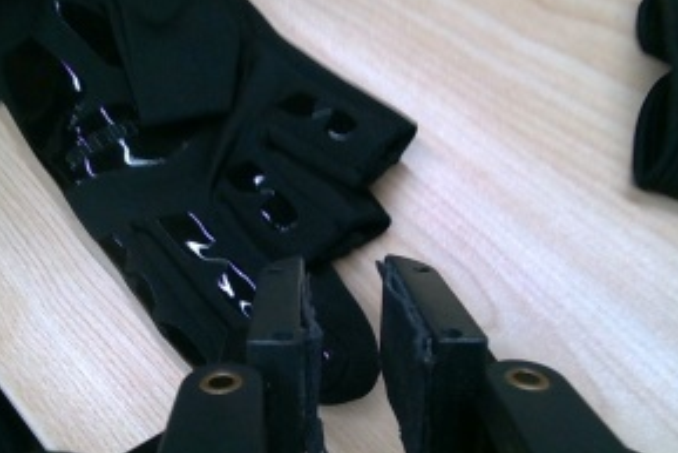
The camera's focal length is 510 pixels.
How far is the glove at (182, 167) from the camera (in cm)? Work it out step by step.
True span: about 9.8 cm
Opposite edges: (113, 259), (281, 38)
Span in the image = sqrt((281 - 113)^2 + (259 - 38)^2) = 278 px
Depth = focal length * true span / span in the image = 510 * 9.8 / 278 = 18.0 cm
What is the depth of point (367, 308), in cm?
15.4
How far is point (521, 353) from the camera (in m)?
0.14
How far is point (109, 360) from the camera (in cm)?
15.7
